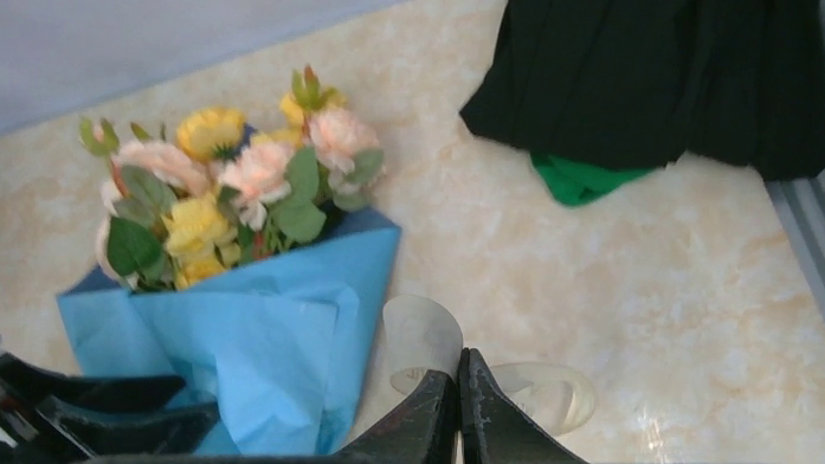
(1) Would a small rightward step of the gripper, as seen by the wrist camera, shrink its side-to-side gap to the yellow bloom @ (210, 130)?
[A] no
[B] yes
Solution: A
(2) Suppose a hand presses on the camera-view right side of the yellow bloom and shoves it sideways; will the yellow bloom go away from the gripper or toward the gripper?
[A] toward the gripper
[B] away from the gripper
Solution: B
